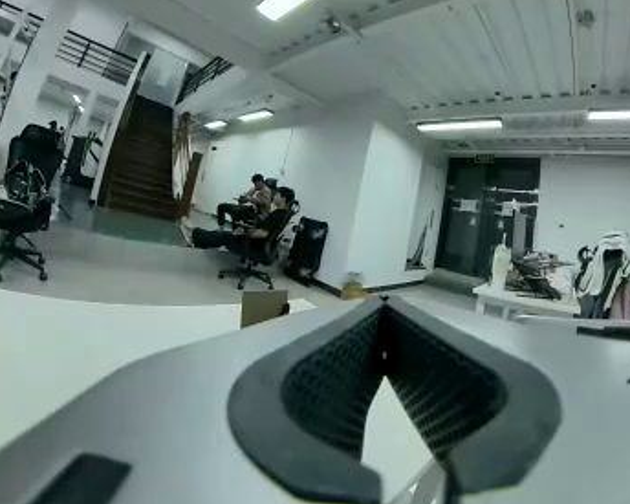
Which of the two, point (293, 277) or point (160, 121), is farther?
point (160, 121)

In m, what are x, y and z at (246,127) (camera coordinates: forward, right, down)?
(5.886, -1.654, -2.709)

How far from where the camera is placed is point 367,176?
3.574 m

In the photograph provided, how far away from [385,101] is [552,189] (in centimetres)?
333.1

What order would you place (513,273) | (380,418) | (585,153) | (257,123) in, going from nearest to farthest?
(380,418) → (513,273) → (585,153) → (257,123)

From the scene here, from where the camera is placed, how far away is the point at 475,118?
268.2cm

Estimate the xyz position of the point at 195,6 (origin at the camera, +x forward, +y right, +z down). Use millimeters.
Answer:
(2294, -1540, -2574)

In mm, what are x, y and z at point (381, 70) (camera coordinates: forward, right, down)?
(2790, 751, -2180)

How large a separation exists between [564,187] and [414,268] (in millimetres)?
3048

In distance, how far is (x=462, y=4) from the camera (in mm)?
1240

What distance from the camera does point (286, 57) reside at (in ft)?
9.223

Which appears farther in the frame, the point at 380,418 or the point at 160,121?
the point at 160,121

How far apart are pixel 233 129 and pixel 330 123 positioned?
336.3 cm

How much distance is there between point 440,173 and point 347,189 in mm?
2394

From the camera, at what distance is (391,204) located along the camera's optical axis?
3.996 m

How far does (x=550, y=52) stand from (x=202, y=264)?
466.0 cm

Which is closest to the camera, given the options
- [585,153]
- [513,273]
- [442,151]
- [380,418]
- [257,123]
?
[380,418]

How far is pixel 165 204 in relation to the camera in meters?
4.971

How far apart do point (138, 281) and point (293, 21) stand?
306.0cm

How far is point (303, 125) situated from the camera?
177.04 inches

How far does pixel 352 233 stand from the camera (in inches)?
143.28

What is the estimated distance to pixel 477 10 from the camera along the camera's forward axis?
137.2 cm

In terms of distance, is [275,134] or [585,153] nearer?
[585,153]
